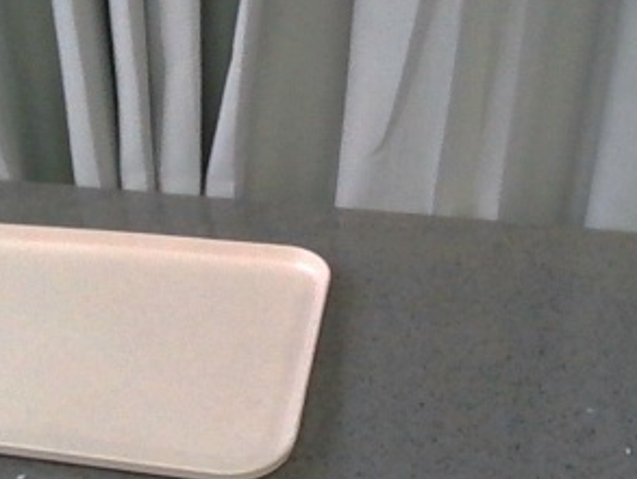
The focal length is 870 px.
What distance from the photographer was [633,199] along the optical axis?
25.54 inches

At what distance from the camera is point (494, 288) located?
1.963 feet

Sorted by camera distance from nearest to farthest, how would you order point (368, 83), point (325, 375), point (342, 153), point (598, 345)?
1. point (325, 375)
2. point (598, 345)
3. point (368, 83)
4. point (342, 153)

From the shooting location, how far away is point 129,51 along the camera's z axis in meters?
0.647

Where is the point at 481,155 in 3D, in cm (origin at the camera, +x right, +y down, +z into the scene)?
(12.1, -6.2, 65.8)

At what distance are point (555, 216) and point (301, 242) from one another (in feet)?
0.669

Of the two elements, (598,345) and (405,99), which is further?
(405,99)

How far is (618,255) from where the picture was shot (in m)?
0.643

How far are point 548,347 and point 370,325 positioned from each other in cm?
11.1

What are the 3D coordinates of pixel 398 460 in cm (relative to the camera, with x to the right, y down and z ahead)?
(4.1, 11.5, 44.6)

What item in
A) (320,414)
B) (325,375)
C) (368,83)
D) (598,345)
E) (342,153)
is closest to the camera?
(320,414)

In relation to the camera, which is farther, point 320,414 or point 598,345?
point 598,345

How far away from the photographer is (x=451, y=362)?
522 millimetres

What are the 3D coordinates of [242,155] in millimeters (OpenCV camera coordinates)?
(-61, -65, 688)

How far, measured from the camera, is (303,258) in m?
0.603

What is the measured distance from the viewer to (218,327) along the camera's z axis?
546 millimetres

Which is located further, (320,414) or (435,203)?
(435,203)

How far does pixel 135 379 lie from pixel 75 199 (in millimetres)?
255

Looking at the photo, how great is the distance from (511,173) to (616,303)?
13.2cm

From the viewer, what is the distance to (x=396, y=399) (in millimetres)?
489

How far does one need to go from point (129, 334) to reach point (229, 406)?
0.314 ft

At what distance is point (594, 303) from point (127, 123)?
1.227 ft

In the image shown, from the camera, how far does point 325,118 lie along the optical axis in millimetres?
680
